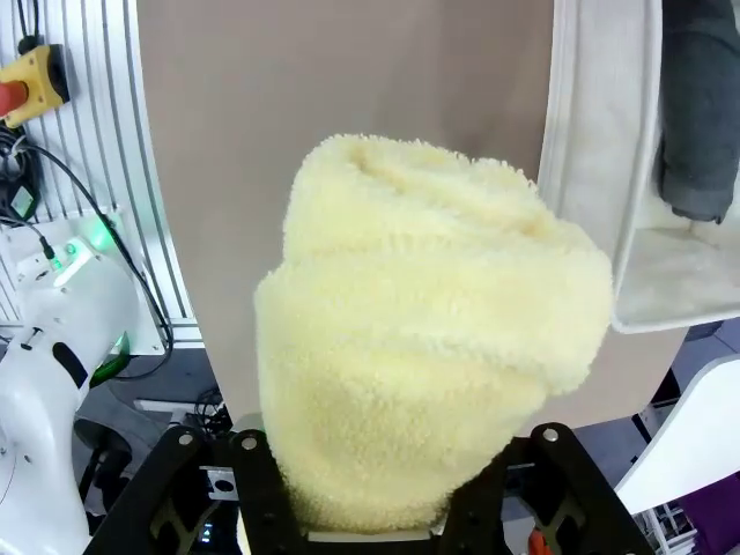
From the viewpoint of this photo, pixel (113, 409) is 178.3 cm away.
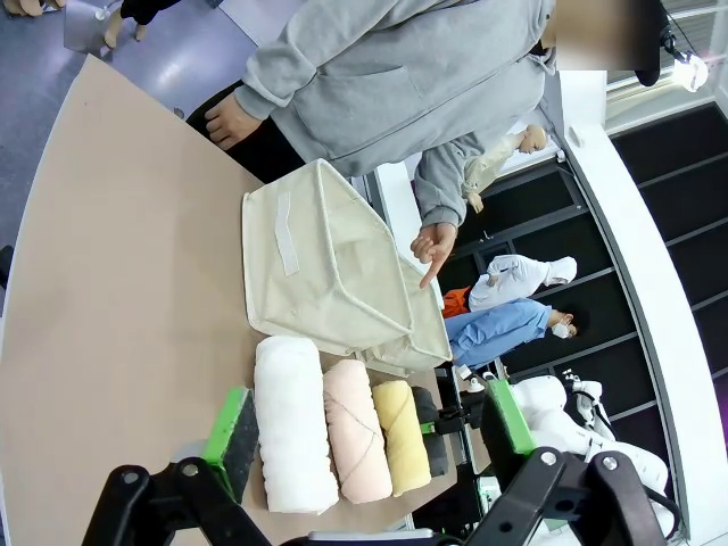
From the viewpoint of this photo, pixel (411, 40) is 56.5 cm away.
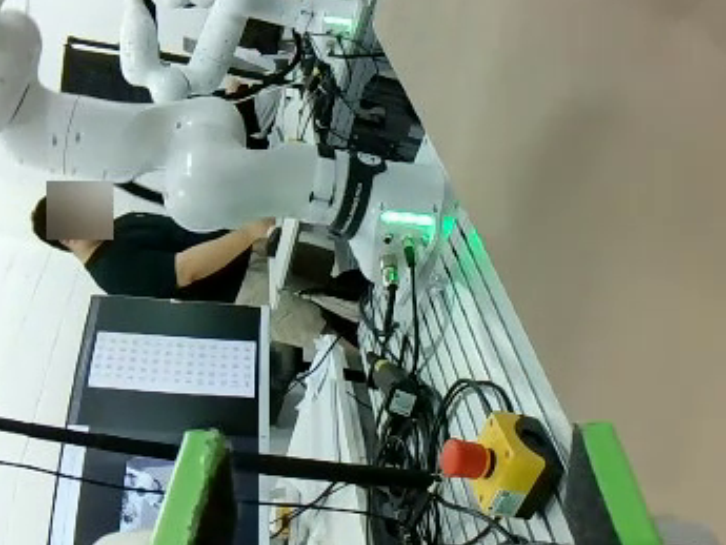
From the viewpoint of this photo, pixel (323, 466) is 82.8 cm away.
